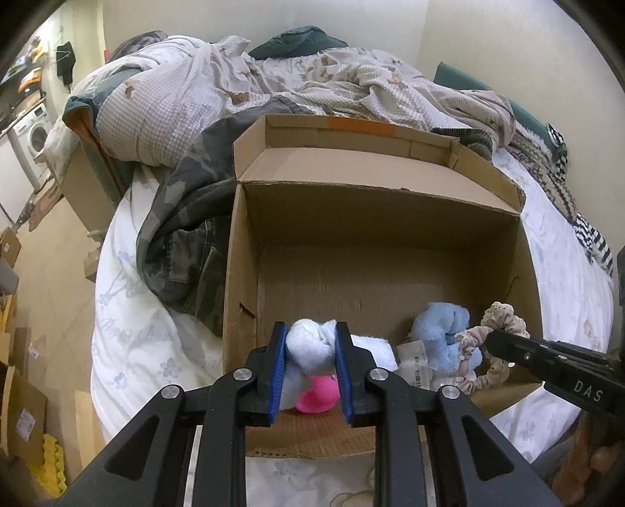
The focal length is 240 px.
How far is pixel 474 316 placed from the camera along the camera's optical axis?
0.805ft

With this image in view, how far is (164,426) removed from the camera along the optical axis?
4.9 cm

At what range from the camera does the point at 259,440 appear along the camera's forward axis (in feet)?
0.409

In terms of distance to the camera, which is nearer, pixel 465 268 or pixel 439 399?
pixel 439 399

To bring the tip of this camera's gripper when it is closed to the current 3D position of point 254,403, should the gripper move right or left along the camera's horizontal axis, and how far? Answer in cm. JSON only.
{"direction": "left", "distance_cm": 1.8}

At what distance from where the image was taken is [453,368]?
0.601ft

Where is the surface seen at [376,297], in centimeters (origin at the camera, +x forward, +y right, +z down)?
(24.7, 7.1, 3.4)

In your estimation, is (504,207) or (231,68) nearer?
(504,207)

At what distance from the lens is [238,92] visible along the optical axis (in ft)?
1.279

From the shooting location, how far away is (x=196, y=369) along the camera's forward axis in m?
0.201

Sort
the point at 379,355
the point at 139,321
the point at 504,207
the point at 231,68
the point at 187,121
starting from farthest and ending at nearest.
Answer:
the point at 231,68
the point at 187,121
the point at 139,321
the point at 504,207
the point at 379,355

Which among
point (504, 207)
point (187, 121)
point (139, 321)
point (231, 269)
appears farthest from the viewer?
point (187, 121)

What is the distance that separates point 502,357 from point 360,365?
123 millimetres

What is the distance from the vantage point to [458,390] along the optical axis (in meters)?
0.062

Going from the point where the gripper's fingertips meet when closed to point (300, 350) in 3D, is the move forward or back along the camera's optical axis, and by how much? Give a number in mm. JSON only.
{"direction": "back", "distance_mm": 27}

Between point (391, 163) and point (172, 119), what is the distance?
13.03 inches

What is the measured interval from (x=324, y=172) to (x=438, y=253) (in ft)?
0.595

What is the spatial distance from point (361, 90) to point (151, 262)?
21.50 inches

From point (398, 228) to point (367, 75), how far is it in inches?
17.25

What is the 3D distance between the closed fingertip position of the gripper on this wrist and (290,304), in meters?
0.110

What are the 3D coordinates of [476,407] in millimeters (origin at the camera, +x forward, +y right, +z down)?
(53, 53, 45)

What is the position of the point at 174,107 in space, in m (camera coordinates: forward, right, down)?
(0.280, -0.219, -0.255)

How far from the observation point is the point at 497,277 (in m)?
0.221

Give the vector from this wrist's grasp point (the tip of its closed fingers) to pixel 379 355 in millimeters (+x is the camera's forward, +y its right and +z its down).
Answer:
(-18, 36, 11)

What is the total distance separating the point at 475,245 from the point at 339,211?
0.636ft

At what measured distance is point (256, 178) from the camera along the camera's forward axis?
0.167 m
